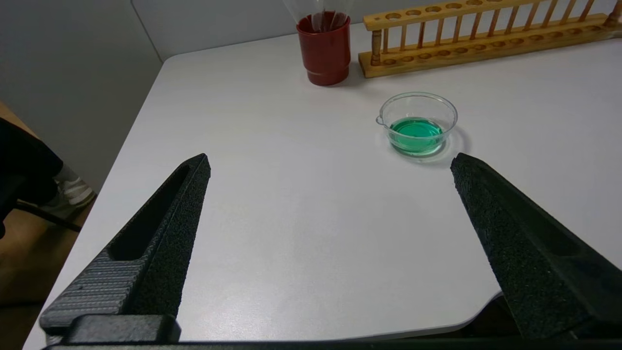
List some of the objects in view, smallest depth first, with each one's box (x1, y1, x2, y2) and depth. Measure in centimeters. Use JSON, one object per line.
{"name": "glass dish", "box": [376, 92, 458, 157], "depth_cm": 40.4}
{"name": "red cup", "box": [296, 12, 350, 86], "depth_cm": 47.3}
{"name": "wooden test tube rack", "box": [359, 0, 622, 78], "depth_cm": 54.9}
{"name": "white shoe", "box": [59, 177, 95, 208], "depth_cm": 140.5}

